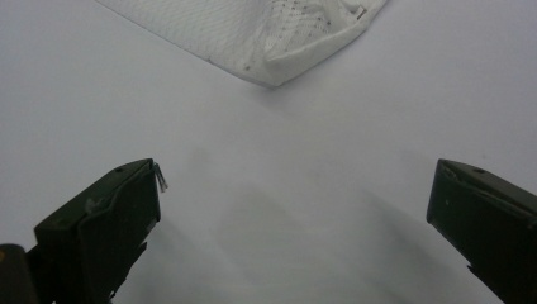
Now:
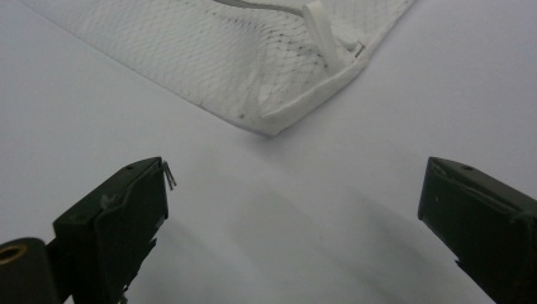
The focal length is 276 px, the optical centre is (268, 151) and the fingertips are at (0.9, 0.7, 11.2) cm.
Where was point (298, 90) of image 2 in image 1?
[301, 41]
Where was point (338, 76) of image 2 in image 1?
[340, 34]
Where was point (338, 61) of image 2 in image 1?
[340, 20]
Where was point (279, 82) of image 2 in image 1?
[284, 35]
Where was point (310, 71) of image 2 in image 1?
[314, 25]
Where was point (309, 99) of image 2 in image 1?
[312, 52]
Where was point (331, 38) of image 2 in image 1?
[335, 0]
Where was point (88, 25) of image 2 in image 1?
out of view
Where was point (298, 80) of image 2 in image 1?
[302, 32]
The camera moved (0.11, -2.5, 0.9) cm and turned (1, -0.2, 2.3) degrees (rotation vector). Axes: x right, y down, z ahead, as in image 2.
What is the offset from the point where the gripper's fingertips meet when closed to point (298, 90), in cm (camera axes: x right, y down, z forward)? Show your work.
In image 1: (301, 41)
Lens distortion: small
With the camera's turn undone = (301, 41) rotated by (-1, 0.2, -2.3) degrees = (297, 45)
Parallax in y = 45 - 90 = -45 px
Pixels from centre = 45 - 151 = -106 px
Depth = (focal length * move down - pixels from centre * move ahead) / parallax = (276 * (-2.5) - (-106) * 0.9) / (-45) = (-690 - (-95.4)) / (-45) = -594.6 / (-45) = 13.2 cm
Right of the camera = (x - centre x) * depth / focal length = (298 - 268) * 13.2 / 276 = 1.4 cm
Down from the camera = (y - centre y) * depth / focal length = (90 - 151) * 13.2 / 276 = -2.9 cm
From the fingertips = (right, down, depth) - fingertips = (1.4, -2.9, 13.2) - (0.9, 0.7, 11.2) = (0.5, -3.6, 2.0) cm
Between the fingers? no
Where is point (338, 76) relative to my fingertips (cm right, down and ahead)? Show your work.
In image 1: (340, 34)
Lens distortion: small
With the camera's turn undone = (340, 34) rotated by (-1, 0.2, -2.3) degrees = (336, 37)
Parallax in y = 37 - 76 = -39 px
Pixels from centre = 37 - 151 = -114 px
Depth = (focal length * move down - pixels from centre * move ahead) / parallax = (276 * (-2.5) - (-114) * 0.9) / (-39) = (-690 - (-102.6)) / (-39) = -587.4 / (-39) = 15.1 cm
Right of the camera = (x - centre x) * depth / focal length = (338 - 268) * 15.1 / 276 = 3.8 cm
Down from the camera = (y - centre y) * depth / focal length = (76 - 151) * 15.1 / 276 = -4.1 cm
From the fingertips = (right, down, depth) - fingertips = (3.8, -4.1, 15.1) - (0.9, 0.7, 11.2) = (2.9, -4.8, 3.9) cm
Between the fingers? no
